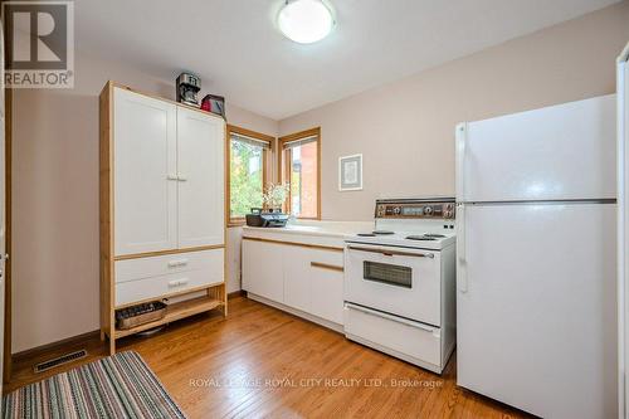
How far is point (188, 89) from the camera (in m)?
2.504
